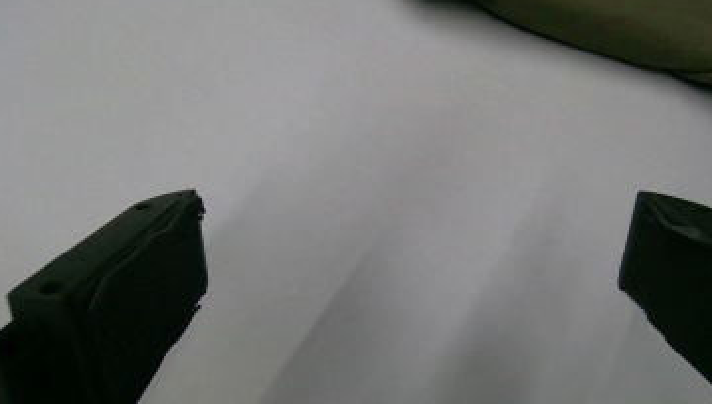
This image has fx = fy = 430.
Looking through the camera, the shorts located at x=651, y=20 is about 175 mm away.
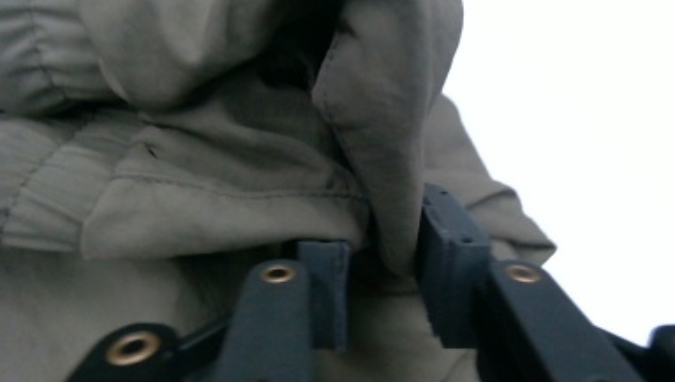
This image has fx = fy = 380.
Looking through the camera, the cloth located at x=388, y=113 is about 76 mm away.
